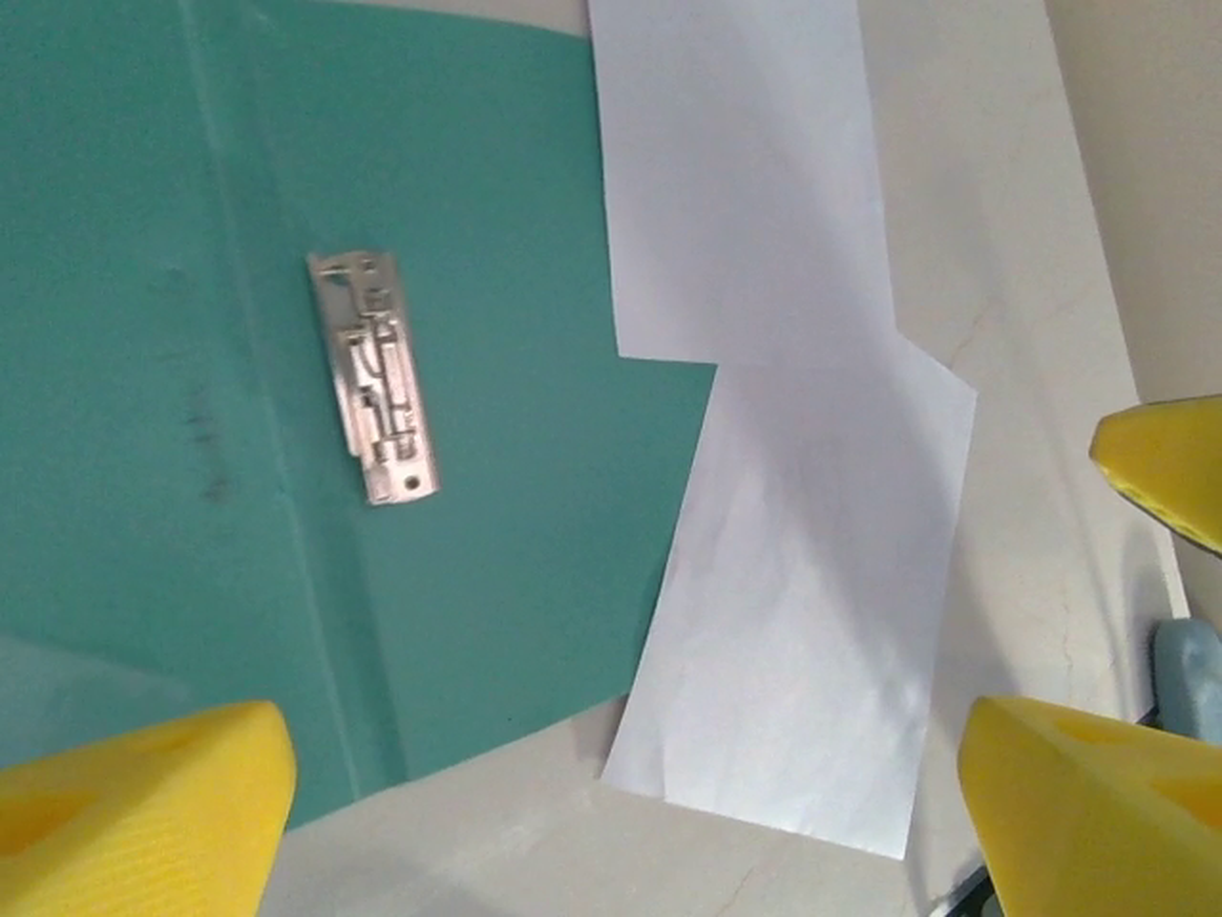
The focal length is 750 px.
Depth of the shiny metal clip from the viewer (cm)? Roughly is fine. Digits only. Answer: 29
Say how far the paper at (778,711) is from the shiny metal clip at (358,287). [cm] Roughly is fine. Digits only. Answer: 28
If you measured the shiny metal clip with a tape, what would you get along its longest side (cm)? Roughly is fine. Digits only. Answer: 10
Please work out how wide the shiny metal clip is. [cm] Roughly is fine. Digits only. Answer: 3
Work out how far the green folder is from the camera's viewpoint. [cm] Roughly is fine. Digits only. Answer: 25
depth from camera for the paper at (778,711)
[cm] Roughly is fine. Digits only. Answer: 38
